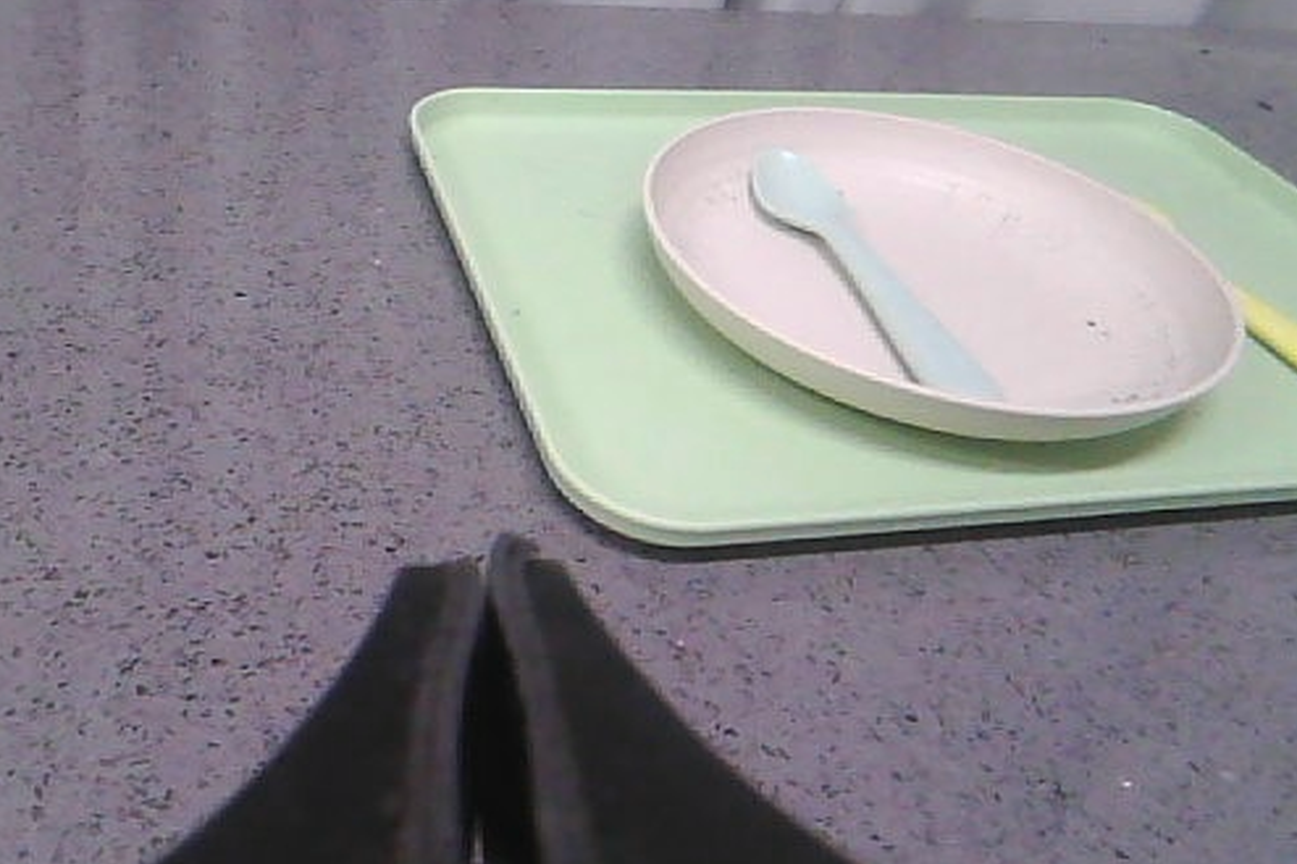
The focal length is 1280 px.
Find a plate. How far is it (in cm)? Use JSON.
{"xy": [1104, 326], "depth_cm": 44.9}
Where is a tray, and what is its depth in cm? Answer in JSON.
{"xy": [668, 432], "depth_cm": 38.0}
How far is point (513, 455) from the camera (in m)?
0.366
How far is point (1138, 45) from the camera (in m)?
0.730
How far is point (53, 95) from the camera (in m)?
0.514
